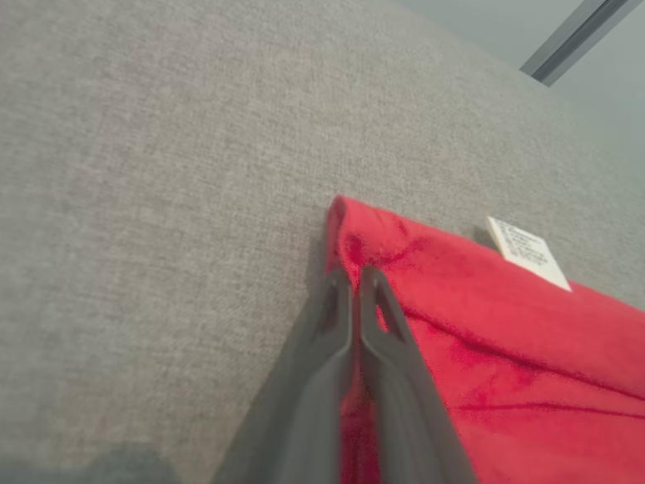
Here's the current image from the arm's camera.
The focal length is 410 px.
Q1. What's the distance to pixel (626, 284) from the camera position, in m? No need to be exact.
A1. Pixel (626, 284) sits about 0.19 metres away.

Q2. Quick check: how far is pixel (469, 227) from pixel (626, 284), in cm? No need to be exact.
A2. My estimate is 10 centimetres.

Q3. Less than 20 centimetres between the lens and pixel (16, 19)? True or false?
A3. true

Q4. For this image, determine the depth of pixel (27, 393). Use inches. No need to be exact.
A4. The camera is 3 inches from pixel (27, 393).

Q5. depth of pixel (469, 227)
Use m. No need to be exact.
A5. It's roughly 0.16 metres from the lens.

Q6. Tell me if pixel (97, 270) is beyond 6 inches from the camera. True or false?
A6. false

